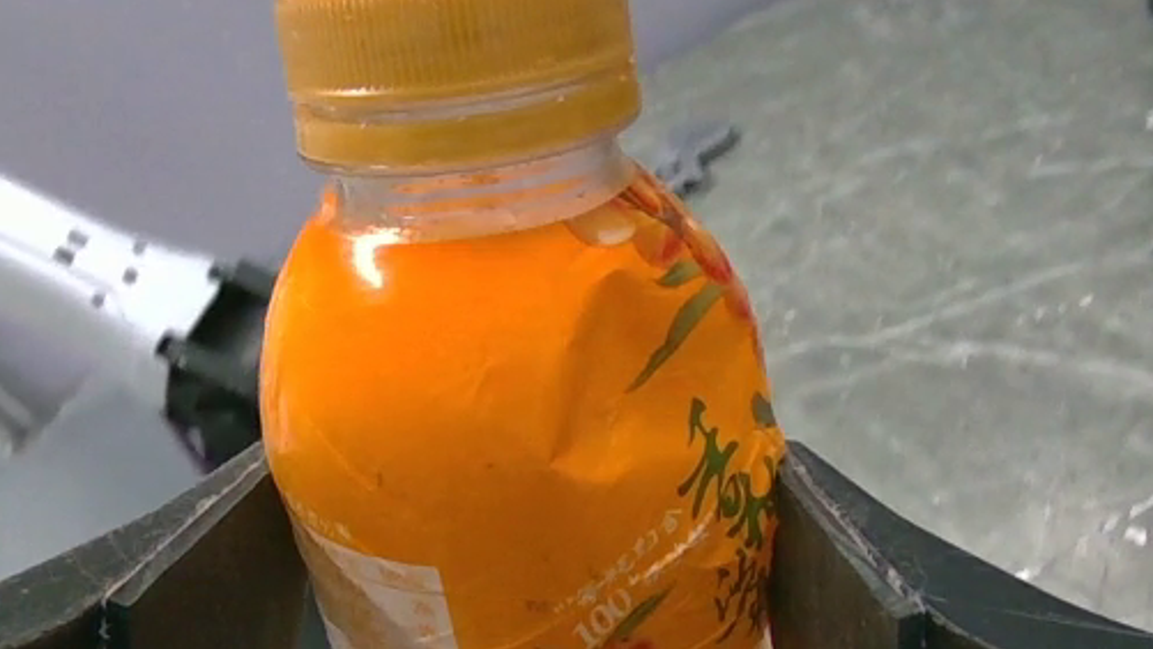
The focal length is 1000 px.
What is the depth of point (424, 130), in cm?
9.8
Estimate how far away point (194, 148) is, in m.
0.714
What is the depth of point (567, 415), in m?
0.103
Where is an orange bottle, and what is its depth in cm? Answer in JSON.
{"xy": [525, 445], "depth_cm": 10.1}
